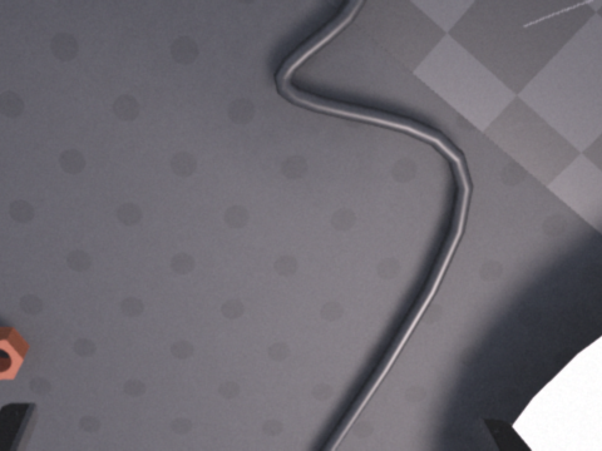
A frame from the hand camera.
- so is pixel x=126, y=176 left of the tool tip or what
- yes
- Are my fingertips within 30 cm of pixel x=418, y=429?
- yes
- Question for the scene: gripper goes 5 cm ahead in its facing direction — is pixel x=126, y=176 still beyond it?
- yes
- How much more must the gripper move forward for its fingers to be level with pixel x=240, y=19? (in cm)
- About 6.8 cm.
